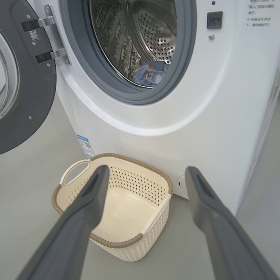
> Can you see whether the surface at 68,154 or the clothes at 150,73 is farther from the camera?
The surface at 68,154
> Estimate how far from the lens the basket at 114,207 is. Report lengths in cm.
58.9 cm
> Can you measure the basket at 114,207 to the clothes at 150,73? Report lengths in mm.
410 mm
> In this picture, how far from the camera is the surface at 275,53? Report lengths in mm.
240 mm
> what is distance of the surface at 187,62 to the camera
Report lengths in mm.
336 mm
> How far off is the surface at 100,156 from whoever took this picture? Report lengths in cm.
57.9 cm
